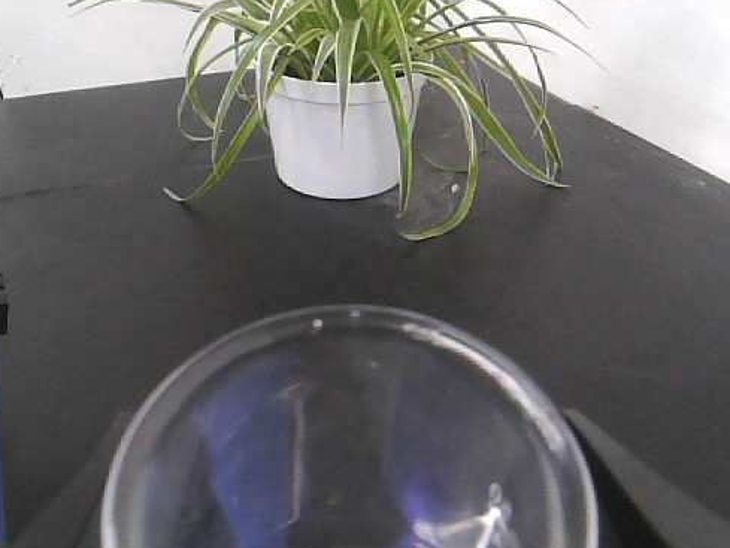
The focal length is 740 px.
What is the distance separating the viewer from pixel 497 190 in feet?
2.68

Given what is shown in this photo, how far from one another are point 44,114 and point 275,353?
94.3 centimetres

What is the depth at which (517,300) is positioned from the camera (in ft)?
2.10

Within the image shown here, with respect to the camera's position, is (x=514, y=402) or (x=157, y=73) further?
(x=157, y=73)

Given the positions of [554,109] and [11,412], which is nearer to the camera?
[11,412]

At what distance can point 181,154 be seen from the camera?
0.86m

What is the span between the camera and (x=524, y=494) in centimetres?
10.7

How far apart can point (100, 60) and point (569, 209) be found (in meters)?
0.65

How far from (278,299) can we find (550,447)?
522 mm

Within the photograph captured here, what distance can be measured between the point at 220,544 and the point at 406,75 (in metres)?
0.58

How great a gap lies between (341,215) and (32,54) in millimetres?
512

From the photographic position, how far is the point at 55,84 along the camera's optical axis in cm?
99.4

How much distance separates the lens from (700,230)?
0.76 metres

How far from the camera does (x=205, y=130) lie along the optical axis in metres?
0.91

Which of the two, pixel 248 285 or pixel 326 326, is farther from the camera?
pixel 248 285

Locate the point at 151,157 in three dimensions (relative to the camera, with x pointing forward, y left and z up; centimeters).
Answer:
(84.7, 24.5, 13.4)

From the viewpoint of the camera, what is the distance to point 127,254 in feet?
2.20

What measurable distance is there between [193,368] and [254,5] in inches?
24.48

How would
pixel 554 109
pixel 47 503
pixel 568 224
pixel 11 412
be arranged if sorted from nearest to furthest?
pixel 47 503 < pixel 11 412 < pixel 568 224 < pixel 554 109

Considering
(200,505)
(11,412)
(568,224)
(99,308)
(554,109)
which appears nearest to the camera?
(200,505)

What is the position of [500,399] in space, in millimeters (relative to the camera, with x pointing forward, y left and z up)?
(114, -21, -19)

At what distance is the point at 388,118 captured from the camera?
71.0 centimetres

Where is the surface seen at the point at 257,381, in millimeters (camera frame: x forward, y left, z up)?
(119, 17, -17)
